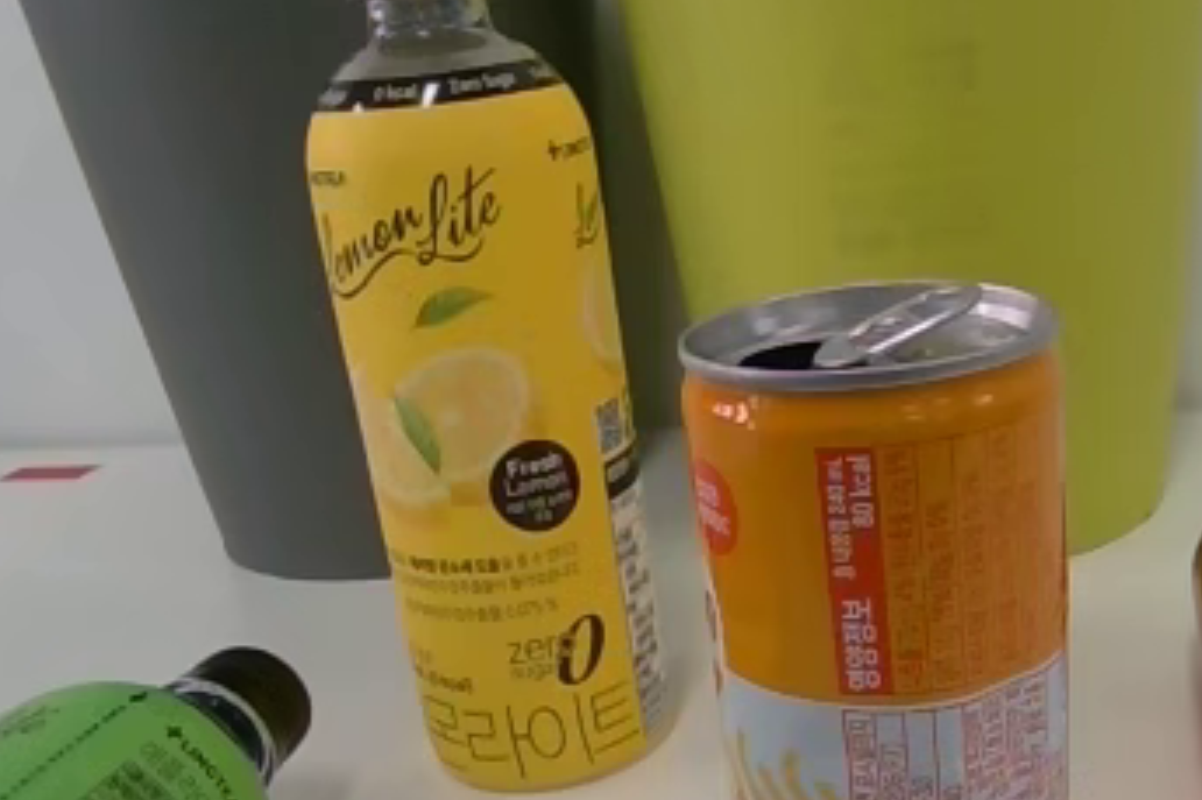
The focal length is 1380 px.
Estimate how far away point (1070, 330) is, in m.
0.41
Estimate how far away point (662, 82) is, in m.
0.41
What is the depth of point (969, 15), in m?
0.36
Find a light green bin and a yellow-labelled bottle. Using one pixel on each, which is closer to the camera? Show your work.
Light green bin: pixel (997, 15), depth ≈ 36.4 cm
Yellow-labelled bottle: pixel (462, 225), depth ≈ 28.5 cm
Depths: 28.5 < 36.4
Closer: yellow-labelled bottle
